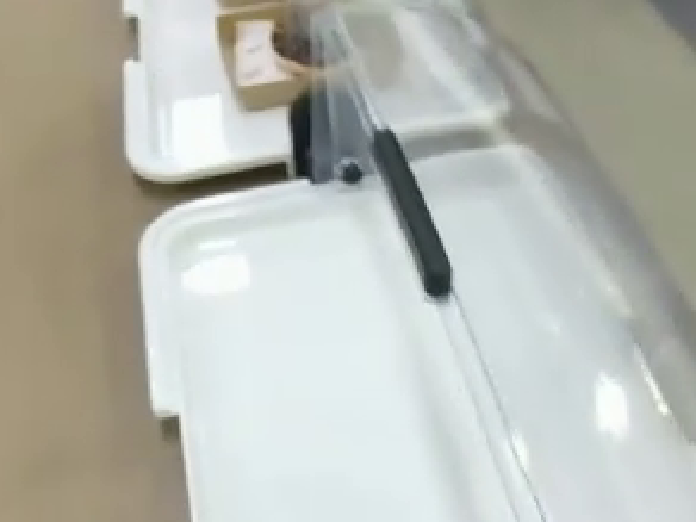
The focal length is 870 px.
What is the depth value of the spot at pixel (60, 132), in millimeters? 734 millimeters.
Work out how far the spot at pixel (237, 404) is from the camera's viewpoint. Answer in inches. 20.2 inches.
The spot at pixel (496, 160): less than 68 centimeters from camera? Yes.
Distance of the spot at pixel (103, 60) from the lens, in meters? 0.813 meters.
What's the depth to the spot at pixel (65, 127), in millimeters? 737 millimeters.
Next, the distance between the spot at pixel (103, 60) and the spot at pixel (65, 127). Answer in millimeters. 109 millimeters.
